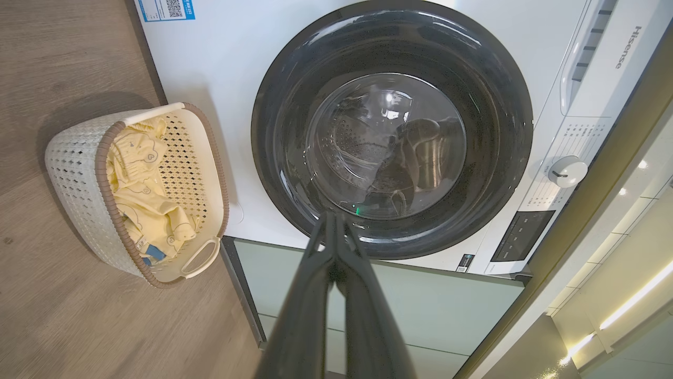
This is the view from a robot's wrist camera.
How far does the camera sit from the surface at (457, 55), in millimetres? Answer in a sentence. The surface at (457, 55) sits 364 millimetres from the camera.
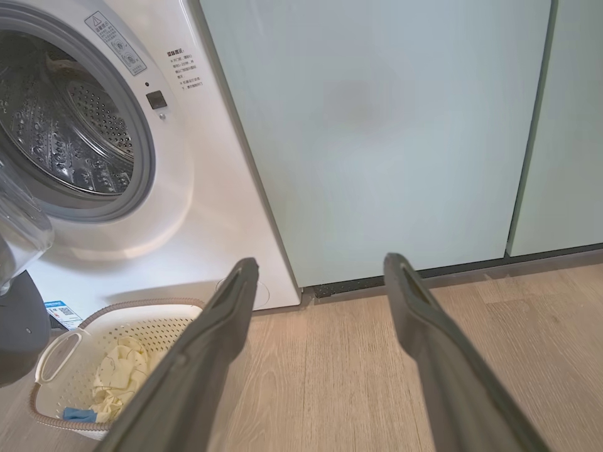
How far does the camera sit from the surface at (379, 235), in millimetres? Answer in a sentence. The surface at (379, 235) sits 558 millimetres from the camera.
